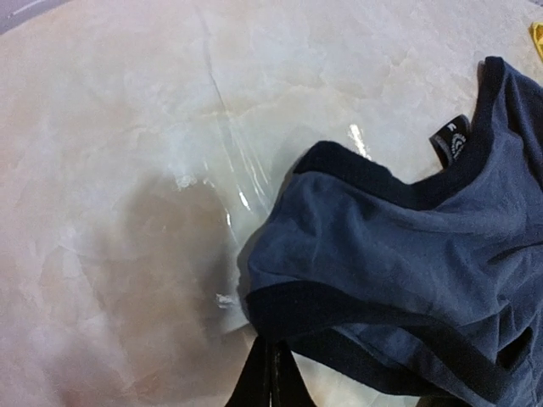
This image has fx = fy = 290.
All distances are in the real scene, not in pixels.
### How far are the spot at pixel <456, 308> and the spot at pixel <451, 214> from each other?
Approximately 4.9cm.

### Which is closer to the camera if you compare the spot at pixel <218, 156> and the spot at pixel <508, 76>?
Closer: the spot at pixel <218, 156>

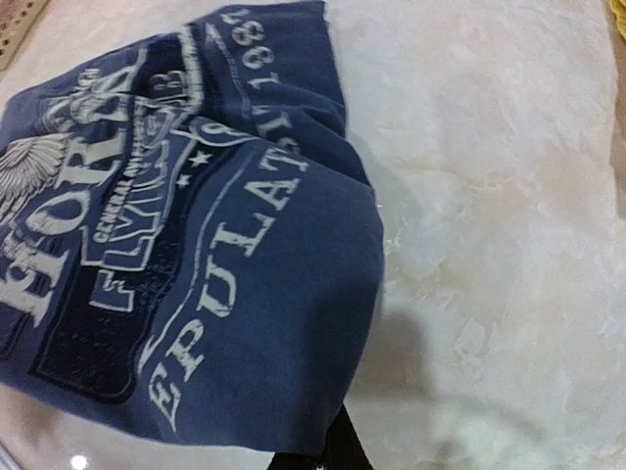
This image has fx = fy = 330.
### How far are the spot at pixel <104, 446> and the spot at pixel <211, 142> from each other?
Approximately 20.9cm.

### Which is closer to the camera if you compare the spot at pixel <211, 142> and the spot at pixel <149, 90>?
Closer: the spot at pixel <211, 142>

